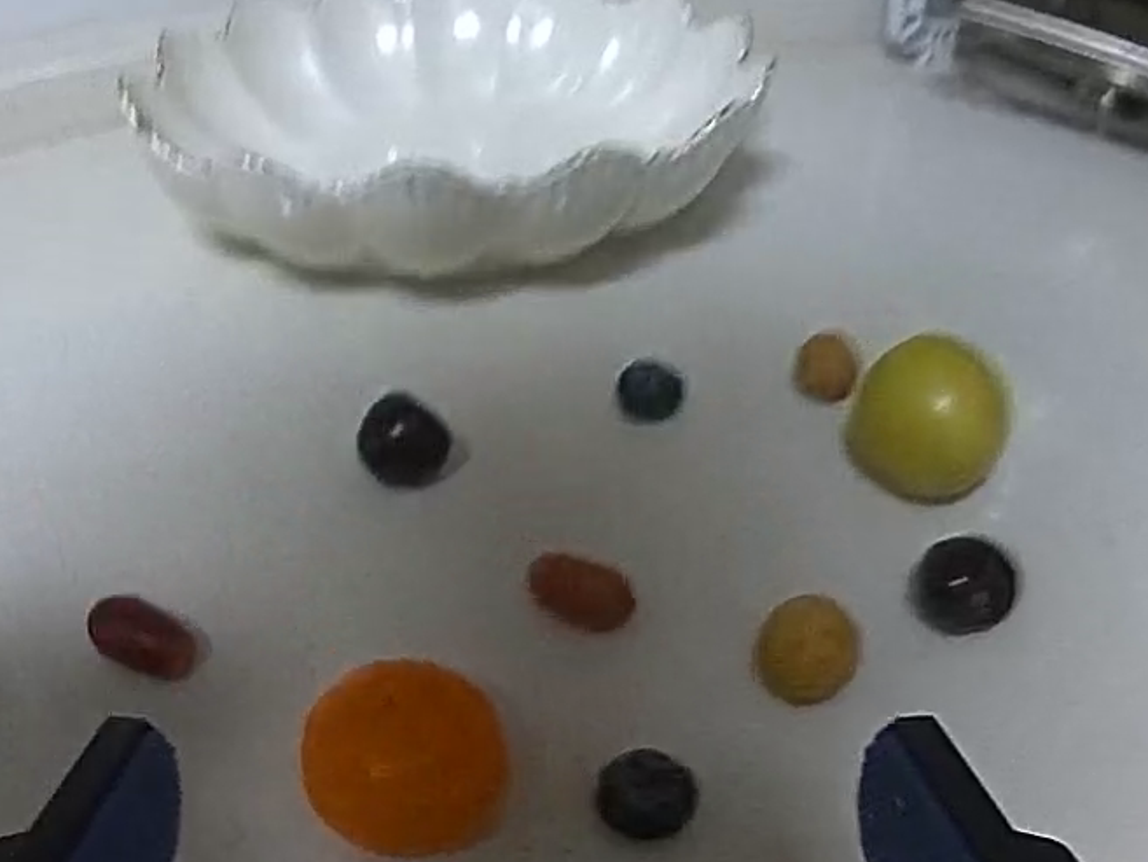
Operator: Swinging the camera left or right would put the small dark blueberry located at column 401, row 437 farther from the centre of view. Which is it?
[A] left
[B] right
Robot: [B] right
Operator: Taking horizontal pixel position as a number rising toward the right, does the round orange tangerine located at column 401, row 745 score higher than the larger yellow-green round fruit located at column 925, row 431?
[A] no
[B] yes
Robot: [A] no
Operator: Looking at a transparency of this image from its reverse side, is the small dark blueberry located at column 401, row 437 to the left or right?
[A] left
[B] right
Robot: [B] right
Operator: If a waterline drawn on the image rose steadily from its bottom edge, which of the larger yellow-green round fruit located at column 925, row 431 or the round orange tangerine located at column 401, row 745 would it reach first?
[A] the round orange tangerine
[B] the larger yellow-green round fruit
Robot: [A] the round orange tangerine
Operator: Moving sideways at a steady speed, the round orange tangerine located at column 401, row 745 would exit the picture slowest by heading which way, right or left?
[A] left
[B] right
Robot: [B] right
